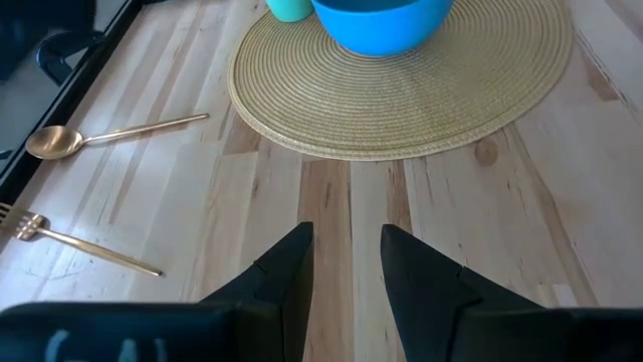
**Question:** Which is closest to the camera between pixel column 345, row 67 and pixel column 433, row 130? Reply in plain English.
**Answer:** Pixel column 433, row 130, I think.

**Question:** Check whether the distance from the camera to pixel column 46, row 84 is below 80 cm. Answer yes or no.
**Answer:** yes

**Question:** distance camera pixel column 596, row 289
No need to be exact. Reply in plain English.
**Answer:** Close to 19 cm.

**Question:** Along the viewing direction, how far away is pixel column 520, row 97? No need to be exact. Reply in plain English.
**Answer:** It's about 28 cm away.

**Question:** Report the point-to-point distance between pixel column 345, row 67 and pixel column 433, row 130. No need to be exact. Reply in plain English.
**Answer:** Just about 13 cm.

